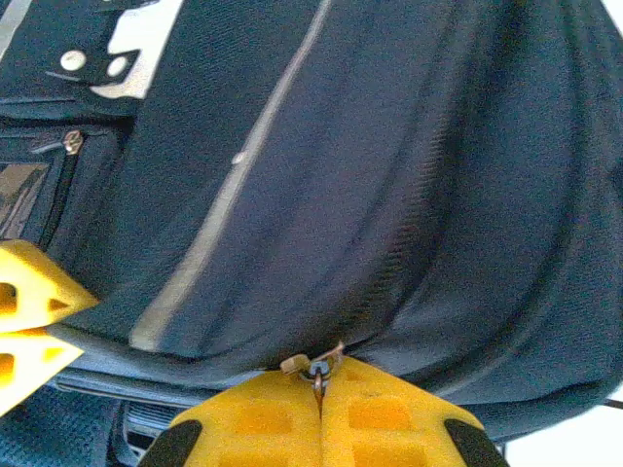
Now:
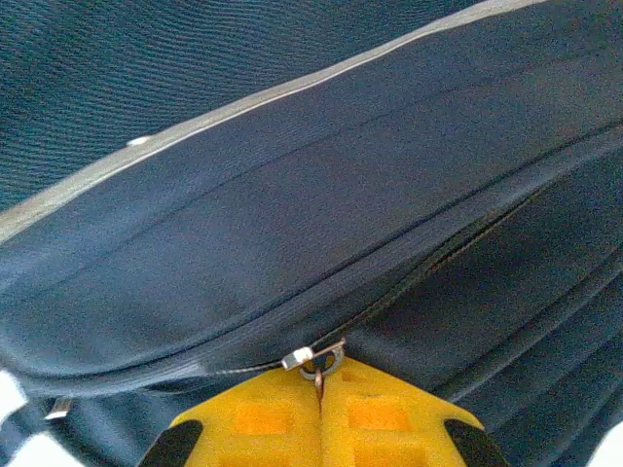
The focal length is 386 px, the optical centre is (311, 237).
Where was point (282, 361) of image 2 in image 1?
moved
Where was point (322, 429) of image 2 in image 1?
on the gripper
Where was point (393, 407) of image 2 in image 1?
on the gripper
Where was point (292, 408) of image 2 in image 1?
on the gripper
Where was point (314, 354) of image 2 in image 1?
moved
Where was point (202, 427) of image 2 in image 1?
on the gripper
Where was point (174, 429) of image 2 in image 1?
on the gripper
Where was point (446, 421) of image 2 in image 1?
on the gripper
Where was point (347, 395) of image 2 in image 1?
on the gripper
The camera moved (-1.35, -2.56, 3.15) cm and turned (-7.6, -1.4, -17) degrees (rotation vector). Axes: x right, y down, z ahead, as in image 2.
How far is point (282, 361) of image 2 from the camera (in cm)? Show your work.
Match in image 1: it moved, so can't triangulate
Depth by eye ≈ 8.3 cm
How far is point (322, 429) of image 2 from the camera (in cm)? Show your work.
Match in image 1: it moves with the camera, so can't triangulate
Depth by eye ≈ 6.2 cm
